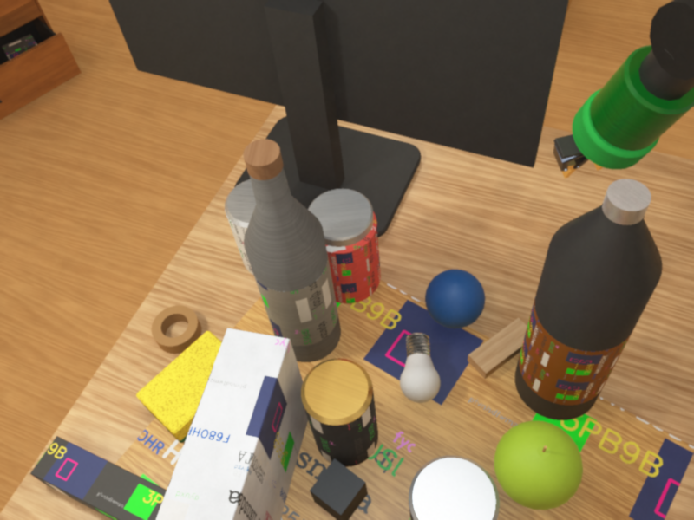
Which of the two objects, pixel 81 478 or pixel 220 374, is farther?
pixel 81 478

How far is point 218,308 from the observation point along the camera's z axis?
0.836 metres

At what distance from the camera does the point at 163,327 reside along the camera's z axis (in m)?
0.814

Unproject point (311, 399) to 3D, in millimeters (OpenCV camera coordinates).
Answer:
(-32, 126, 627)

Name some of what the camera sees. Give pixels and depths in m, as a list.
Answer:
- bulb (419, 370): 0.722 m
- bottle (588, 303): 0.540 m
- monitor (364, 78): 0.768 m
- sponge (181, 386): 0.746 m

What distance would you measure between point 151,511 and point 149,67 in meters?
0.555

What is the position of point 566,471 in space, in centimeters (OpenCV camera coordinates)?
(19.7, 19.0, 62.5)

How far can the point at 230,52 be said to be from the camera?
823mm

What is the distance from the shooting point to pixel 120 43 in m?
2.432

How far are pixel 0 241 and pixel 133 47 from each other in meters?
1.297

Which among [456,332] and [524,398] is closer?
[524,398]

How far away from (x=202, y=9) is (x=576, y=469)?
622 millimetres

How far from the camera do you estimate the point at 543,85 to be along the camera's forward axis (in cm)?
67.8

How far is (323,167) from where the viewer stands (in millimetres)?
884

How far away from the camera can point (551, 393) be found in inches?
26.72

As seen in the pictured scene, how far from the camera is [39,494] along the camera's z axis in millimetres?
723

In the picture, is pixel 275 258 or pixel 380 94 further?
pixel 380 94

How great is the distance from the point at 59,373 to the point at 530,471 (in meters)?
1.384
